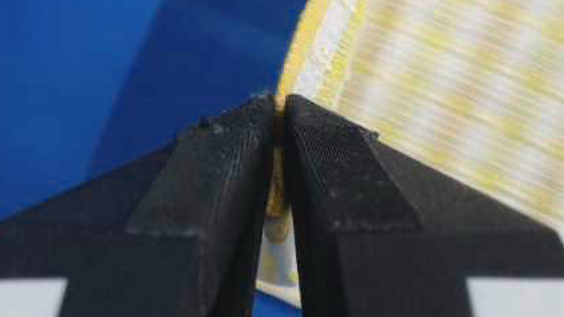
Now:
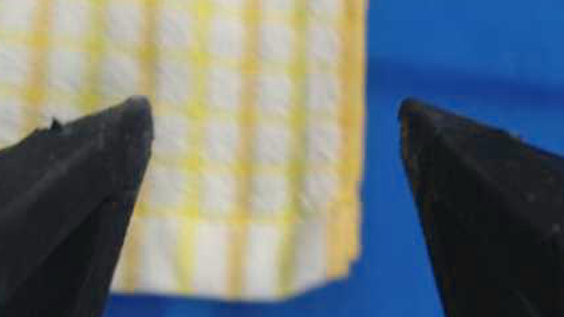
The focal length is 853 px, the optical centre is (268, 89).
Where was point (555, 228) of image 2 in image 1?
on the gripper
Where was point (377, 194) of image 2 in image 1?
out of view
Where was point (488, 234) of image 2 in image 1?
on the gripper
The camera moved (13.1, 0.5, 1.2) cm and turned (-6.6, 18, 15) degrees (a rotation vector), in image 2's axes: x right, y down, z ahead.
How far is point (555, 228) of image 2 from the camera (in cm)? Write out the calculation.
Same point in image 1: it moves with the camera, so can't triangulate
Depth by eye ≈ 8.9 cm
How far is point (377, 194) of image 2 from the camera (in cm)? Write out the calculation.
Same point in image 1: out of view, so can't triangulate
Depth by eye ≈ 22.9 cm
